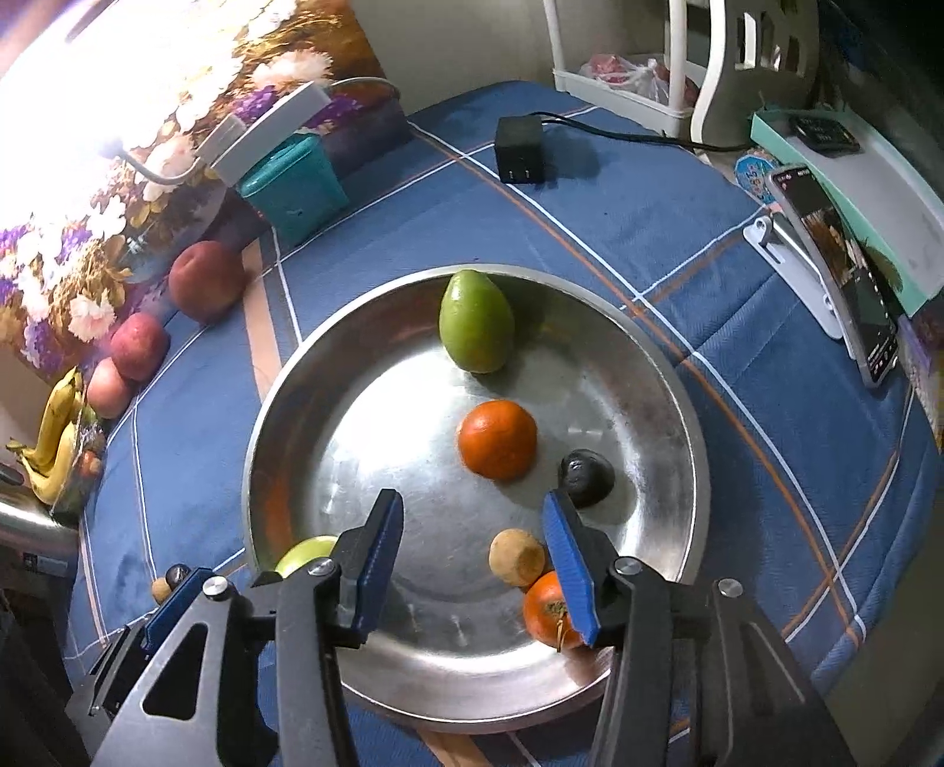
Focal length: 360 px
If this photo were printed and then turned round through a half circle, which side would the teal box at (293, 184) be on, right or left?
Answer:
right
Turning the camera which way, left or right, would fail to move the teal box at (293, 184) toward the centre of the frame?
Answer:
right
